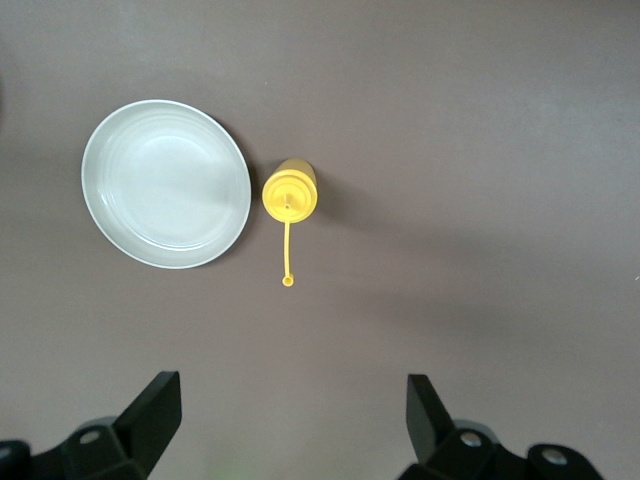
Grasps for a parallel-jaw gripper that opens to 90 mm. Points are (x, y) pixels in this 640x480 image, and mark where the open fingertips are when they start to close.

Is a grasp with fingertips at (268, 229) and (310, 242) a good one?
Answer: Yes

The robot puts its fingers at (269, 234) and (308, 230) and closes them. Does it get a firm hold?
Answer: Yes

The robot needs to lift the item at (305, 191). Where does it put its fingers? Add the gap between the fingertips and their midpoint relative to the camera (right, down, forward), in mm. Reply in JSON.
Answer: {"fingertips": [[256, 225], [328, 170]], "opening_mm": 81, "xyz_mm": [-27, -38, 344]}

